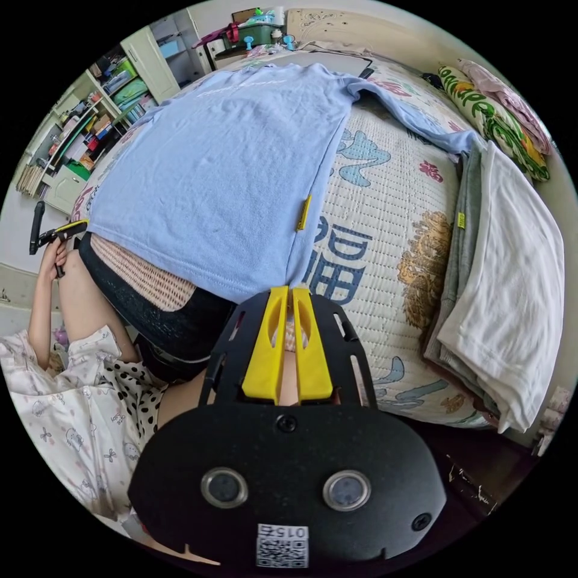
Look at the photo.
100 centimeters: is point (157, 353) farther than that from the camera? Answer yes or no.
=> No.
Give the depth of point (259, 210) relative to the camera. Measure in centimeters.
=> Approximately 29.0 centimeters.
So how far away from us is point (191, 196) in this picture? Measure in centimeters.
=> Approximately 30.5 centimeters.
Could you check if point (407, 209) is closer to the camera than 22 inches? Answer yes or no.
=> Yes.
